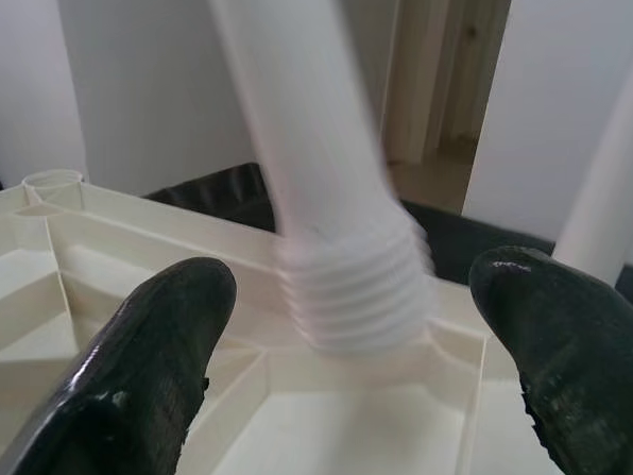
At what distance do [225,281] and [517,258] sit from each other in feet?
0.202

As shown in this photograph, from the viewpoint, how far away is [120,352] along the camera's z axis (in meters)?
0.062

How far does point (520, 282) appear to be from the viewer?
82 mm

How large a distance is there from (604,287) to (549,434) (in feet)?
0.088

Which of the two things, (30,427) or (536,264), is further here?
(536,264)

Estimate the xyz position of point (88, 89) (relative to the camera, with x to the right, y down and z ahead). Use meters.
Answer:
(-0.448, -0.291, 0.838)

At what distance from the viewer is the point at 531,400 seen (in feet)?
0.257

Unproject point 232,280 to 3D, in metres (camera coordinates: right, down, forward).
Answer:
(-0.020, 0.010, 0.100)

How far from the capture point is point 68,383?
0.194 feet

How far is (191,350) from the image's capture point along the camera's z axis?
0.248ft

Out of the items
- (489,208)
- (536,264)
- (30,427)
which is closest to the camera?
(30,427)

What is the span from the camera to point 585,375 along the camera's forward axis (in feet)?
0.212

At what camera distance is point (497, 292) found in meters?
0.088

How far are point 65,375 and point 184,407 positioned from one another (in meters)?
0.019

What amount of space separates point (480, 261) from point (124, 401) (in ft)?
0.249

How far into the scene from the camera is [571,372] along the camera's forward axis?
67 millimetres

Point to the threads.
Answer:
[356,286]

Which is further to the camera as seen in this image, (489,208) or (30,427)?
(489,208)
